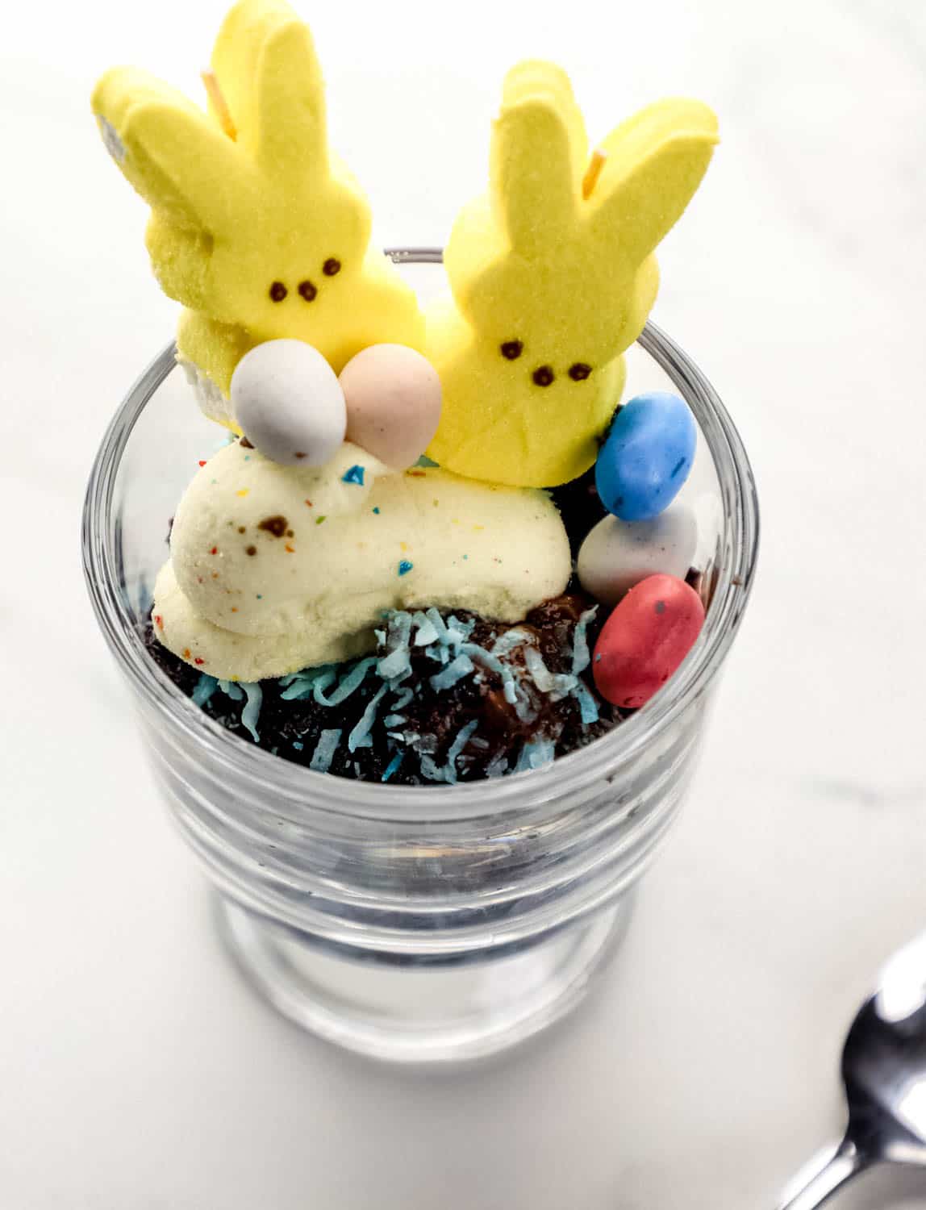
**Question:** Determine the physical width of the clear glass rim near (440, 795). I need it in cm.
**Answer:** 8.1 centimetres

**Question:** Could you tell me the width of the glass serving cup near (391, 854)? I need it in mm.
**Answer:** 98 millimetres

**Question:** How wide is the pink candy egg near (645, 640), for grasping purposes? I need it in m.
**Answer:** 0.011 metres

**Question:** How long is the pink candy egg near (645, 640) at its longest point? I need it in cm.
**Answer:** 1.8 centimetres

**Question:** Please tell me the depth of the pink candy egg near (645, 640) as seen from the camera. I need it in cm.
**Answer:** 25.2 centimetres

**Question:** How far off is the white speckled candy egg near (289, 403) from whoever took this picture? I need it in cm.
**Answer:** 23.3 centimetres

